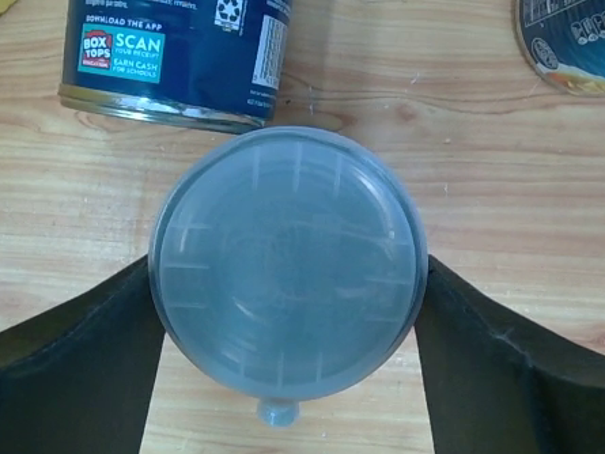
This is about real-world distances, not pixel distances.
Q1. Please estimate how far the point at [110, 271] lies from the point at [271, 264]. Roughly is fine.
A1. ~174mm

Q2. Between the point at [430, 159] and the point at [170, 222], which is nearer the lens?
A2. The point at [170, 222]

Q3. Estimate the camera's range to the point at [110, 271]. Roughly is fine.
A3. ~272mm

